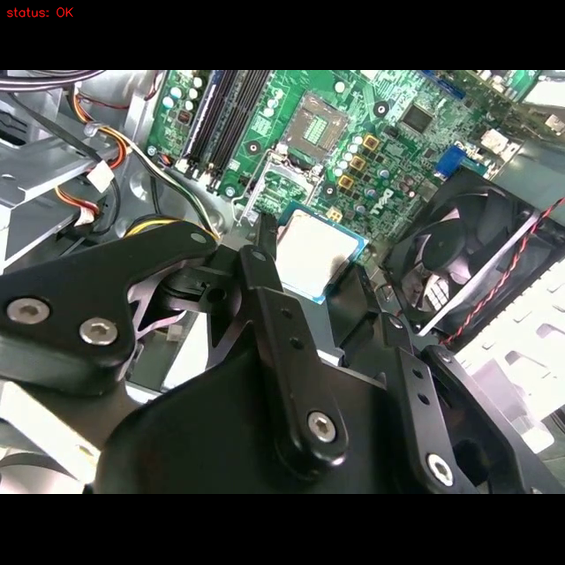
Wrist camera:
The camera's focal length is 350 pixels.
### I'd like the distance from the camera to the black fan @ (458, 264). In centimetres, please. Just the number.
21.2

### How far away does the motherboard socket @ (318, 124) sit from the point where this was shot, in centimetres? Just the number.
27.9

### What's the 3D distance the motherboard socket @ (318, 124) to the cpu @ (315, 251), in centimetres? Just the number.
17.2

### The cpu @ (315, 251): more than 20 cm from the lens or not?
No.

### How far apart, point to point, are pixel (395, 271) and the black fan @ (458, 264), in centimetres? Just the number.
5.9

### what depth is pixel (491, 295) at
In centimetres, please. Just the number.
18.5

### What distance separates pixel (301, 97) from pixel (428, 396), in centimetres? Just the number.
24.9

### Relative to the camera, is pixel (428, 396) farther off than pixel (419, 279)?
No.

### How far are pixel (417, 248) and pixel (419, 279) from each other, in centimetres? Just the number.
3.2

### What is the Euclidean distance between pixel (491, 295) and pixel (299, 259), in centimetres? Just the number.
11.1

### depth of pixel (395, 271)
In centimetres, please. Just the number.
26.8

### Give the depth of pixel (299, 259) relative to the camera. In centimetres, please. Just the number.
15.1

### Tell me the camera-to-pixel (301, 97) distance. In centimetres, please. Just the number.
26.9

